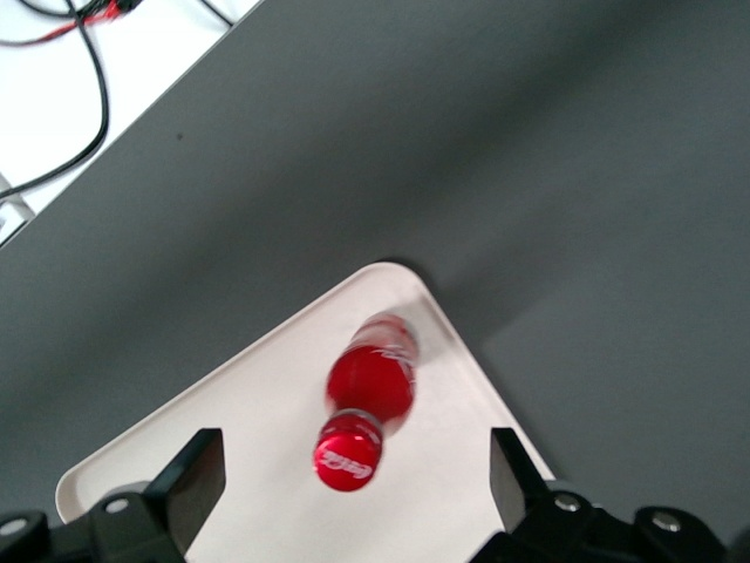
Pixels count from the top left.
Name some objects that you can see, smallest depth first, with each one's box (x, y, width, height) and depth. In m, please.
- red soda bottle: [313, 313, 105, 178]; 0.226 m
- white tray: [56, 263, 497, 300]; 0.358 m

